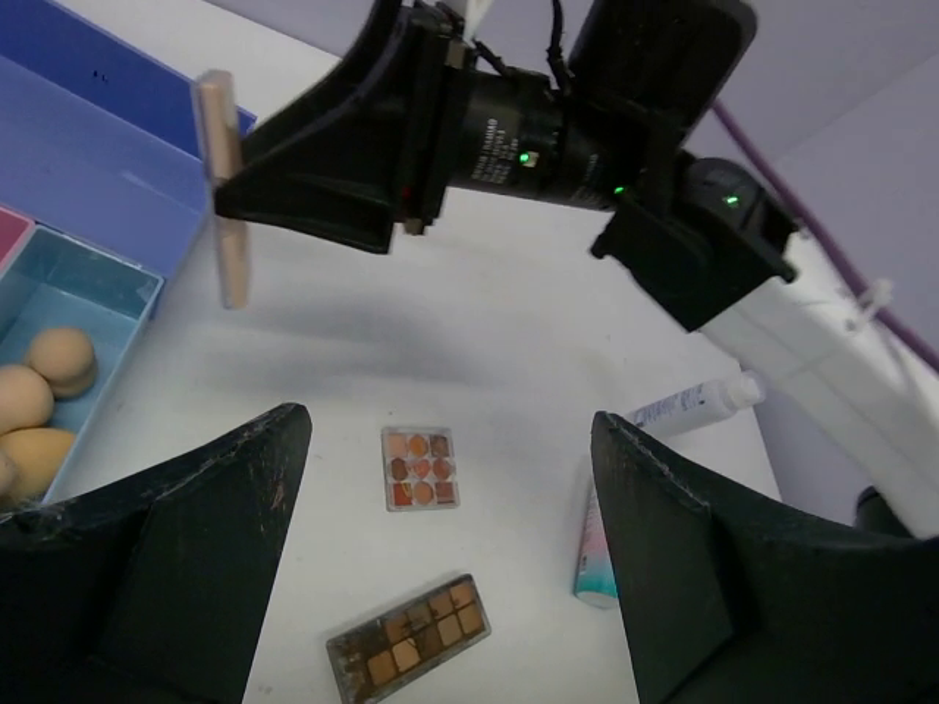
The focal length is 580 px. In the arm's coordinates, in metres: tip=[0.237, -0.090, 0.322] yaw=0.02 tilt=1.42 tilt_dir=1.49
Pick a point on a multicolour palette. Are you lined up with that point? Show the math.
Multicolour palette: at (376, 659)
Where the gripper would land if lowered straight down: (194, 571)
Offset right in the picture ≈ 0.135 m
Offset up in the picture ≈ -0.048 m
Picture right, in the arm's axes = (cos(yaw), sin(yaw)) = (cos(0.02), sin(0.02)) = (1.000, 0.020)
Picture up, in the arm's axes = (-sin(yaw), cos(yaw)) = (-0.020, 1.000)
Move = offset right × picture right + offset up × picture up = 0.135 × (1.000, 0.020) + (-0.048) × (-0.020, 1.000) = (0.136, -0.045) m
Target = tip + move = (0.237, -0.090) + (0.136, -0.045) = (0.373, -0.135) m
Distance to move = √(0.136² + (-0.045)²) = 0.143 m
Lined up (within 0.02 m)? 0.143 ≥ 0.02, so no
